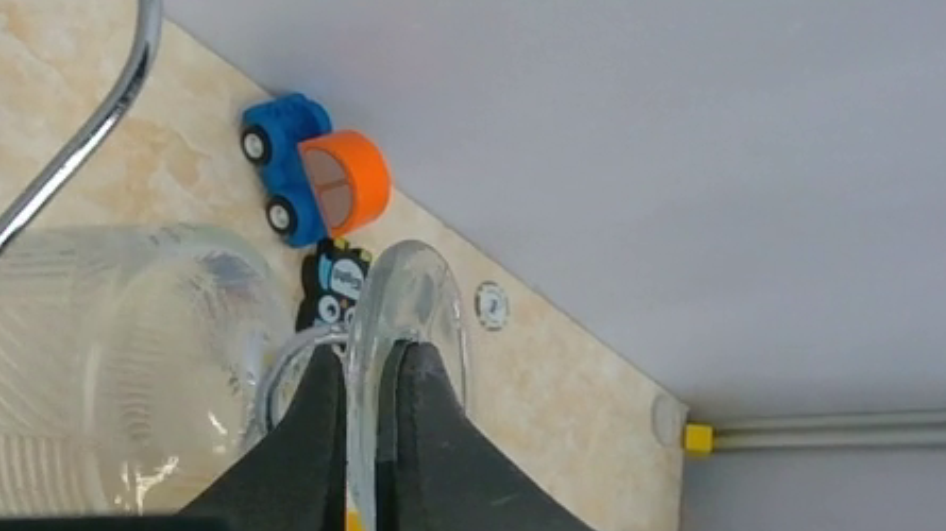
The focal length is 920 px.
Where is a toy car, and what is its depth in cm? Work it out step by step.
Location: (324, 175)
Edge pixels: (263, 182), (373, 143)
Apparent size = √((373 − 263)² + (182 − 143)²) = 117 px
Physical size ≈ 7.5 cm
Distance from the camera = focal length × physical size / apparent size = 920 × 7.5 / 117 = 59.0 cm
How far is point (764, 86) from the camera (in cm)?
52.0
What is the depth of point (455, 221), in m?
0.730
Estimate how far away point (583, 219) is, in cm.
68.7
